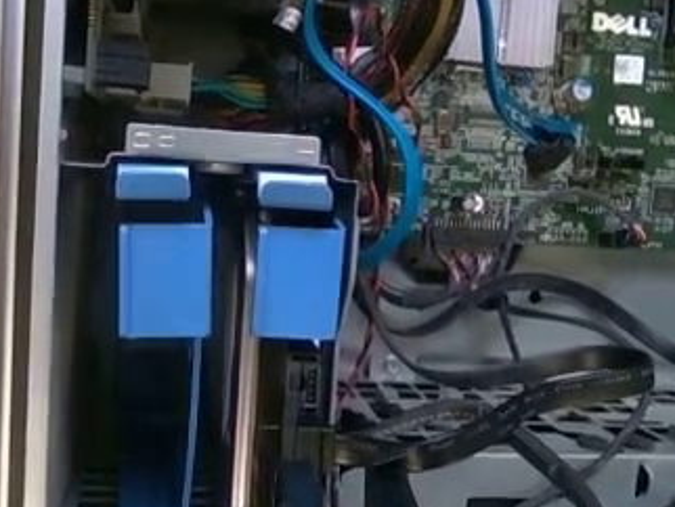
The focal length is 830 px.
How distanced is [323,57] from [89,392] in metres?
0.166

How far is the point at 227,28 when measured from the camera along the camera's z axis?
0.304 meters

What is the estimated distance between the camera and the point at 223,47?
30.5 cm

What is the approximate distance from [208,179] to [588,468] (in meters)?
0.164

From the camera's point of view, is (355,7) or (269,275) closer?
(269,275)

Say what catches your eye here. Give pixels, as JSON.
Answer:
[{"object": "blue wire", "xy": [407, 149]}, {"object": "flat black disk wire", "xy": [567, 392]}]

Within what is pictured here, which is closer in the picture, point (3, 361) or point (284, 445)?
point (284, 445)

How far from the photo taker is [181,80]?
0.231m

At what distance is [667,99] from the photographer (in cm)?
35.5

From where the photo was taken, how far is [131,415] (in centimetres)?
30.4

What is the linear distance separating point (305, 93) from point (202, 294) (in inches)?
4.01

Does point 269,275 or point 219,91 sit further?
point 219,91

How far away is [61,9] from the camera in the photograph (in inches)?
6.26

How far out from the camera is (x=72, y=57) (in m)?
0.181

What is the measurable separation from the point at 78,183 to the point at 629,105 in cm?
25.2

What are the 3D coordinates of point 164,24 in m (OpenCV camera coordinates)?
(-0.063, -0.084, 0.298)

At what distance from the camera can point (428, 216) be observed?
337 mm

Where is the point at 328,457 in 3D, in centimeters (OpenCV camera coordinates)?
(-0.3, 4.9, 20.1)
